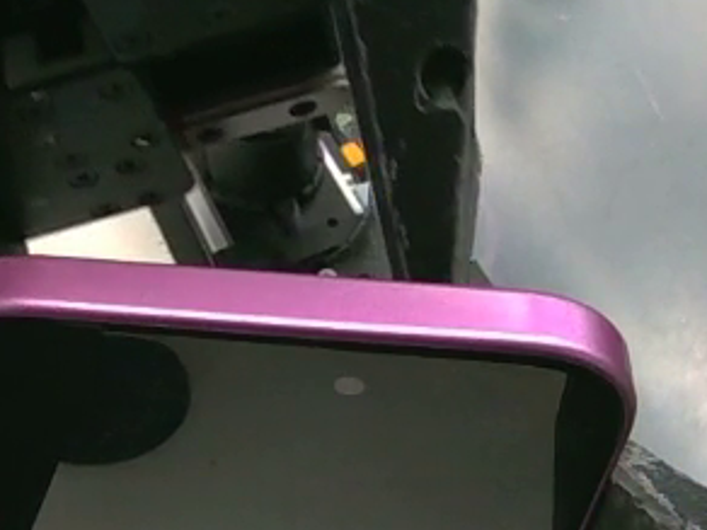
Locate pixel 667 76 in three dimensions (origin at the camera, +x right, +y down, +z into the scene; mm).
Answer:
(194, -117, 670)

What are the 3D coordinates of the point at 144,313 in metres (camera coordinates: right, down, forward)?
(-0.022, 0.005, 0.106)

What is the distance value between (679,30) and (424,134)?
0.578 metres

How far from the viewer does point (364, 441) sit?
11.6cm

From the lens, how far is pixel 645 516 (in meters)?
0.101

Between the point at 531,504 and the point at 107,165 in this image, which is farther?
the point at 107,165

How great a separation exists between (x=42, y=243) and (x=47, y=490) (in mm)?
460

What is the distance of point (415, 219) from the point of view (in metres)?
0.176

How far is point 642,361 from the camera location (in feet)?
1.812

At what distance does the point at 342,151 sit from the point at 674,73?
0.707 ft

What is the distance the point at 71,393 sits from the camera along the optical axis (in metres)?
0.113

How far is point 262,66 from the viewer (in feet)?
0.642

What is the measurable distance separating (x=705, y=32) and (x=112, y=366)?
0.654 m

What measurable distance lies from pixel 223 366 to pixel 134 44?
0.250ft

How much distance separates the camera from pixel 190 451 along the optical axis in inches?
4.68

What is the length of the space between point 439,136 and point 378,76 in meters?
0.015

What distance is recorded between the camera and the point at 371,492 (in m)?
0.122

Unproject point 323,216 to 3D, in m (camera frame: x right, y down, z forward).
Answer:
(-0.018, -0.026, 0.581)

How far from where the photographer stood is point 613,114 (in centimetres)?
64.8
